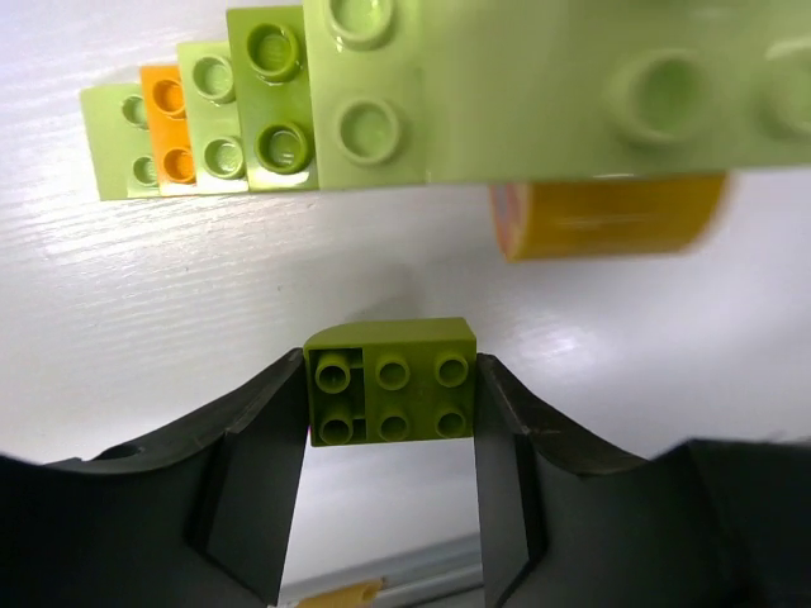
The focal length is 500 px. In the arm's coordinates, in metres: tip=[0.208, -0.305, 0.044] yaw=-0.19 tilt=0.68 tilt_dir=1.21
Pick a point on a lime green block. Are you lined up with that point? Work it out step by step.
Lime green block: pixel (389, 380)
Where the gripper would land if lowered straight down: (385, 364)
Error right in the picture ≈ -0.001 m
Error up in the picture ≈ 0.003 m
Picture right, in the arm's axes = (cos(yaw), sin(yaw)) = (cos(-0.19), sin(-0.19)) = (0.982, -0.189)
Picture up, in the arm's axes = (-sin(yaw), cos(yaw)) = (0.189, 0.982)
Move = error right * picture right + error up * picture up = -0.001 * (0.982, -0.189) + 0.003 * (0.189, 0.982) = (0.000, 0.003) m
Target = tip + move = (0.208, -0.305) + (0.000, 0.003) = (0.208, -0.302) m
Distance to move = sqrt(0.000^2 + 0.003^2) = 0.003 m
Lined up (within 0.02 m)? 0.003 < 0.02, so yes
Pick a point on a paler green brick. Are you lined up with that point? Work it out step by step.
Paler green brick: pixel (207, 72)
Where the gripper would land if lowered straight down: (385, 364)
Error right in the picture ≈ -0.041 m
Error up in the picture ≈ 0.075 m
Picture right, in the arm's axes = (cos(yaw), sin(yaw)) = (cos(-0.19), sin(-0.19)) = (0.982, -0.189)
Picture up, in the arm's axes = (-sin(yaw), cos(yaw)) = (0.189, 0.982)
Move = error right * picture right + error up * picture up = -0.041 * (0.982, -0.189) + 0.075 * (0.189, 0.982) = (-0.026, 0.081) m
Target = tip + move = (0.208, -0.305) + (-0.026, 0.081) = (0.182, -0.224) m
Distance to move = sqrt((-0.026)^2 + 0.081^2) = 0.085 m
Lined up (within 0.02 m)? 0.085 >= 0.02, so no
